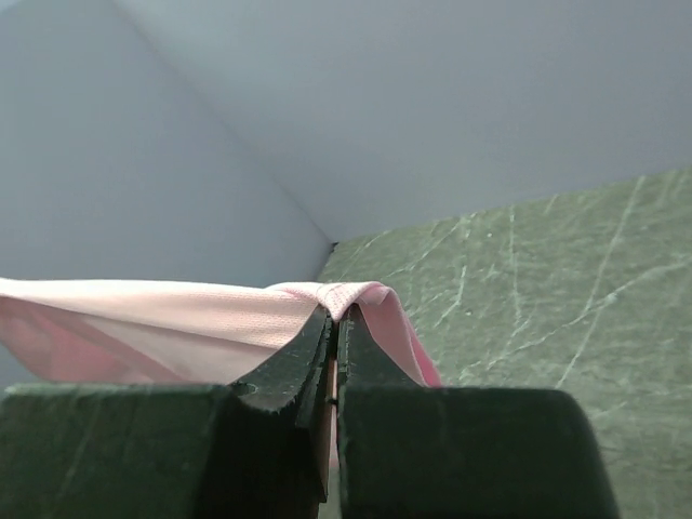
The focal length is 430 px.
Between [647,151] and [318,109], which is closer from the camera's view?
[647,151]

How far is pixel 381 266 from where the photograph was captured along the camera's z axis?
3.470 ft

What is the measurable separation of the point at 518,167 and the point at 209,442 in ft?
2.974

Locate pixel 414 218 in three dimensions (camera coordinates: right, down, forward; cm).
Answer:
(15.3, -9.8, 108.6)

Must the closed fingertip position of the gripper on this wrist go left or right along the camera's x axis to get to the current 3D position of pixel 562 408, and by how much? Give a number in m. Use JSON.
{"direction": "right", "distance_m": 0.021}

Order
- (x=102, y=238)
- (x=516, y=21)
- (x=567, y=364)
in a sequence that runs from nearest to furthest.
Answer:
(x=567, y=364)
(x=516, y=21)
(x=102, y=238)

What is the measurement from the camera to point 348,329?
0.111m

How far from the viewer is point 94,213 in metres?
0.848

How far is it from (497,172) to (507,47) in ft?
0.851

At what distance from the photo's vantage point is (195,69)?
100.0cm

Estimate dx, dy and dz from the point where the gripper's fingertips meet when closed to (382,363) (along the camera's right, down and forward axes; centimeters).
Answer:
(1.1, 0.4, -6.1)

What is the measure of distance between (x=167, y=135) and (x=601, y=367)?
3.205 feet

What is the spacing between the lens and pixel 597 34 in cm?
62.4

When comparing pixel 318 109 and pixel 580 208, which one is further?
pixel 318 109

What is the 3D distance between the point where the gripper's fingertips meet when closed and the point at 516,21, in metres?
0.684

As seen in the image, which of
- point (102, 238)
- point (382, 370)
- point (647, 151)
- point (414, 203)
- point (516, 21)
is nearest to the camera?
point (382, 370)

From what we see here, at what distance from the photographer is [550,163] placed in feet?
2.679

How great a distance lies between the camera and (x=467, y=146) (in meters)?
0.863

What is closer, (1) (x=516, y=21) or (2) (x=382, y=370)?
(2) (x=382, y=370)

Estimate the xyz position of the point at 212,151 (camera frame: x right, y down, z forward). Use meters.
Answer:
(-0.358, -0.266, 1.066)

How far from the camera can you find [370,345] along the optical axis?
100mm

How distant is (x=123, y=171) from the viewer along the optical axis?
0.903m

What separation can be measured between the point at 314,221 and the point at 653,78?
873 mm

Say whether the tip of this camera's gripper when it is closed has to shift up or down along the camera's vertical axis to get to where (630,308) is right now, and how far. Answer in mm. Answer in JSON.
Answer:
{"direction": "down", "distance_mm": 55}

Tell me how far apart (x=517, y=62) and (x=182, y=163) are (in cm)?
75.0

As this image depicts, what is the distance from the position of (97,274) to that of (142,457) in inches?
37.36

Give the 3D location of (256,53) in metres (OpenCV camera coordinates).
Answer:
(-0.208, -0.432, 0.894)
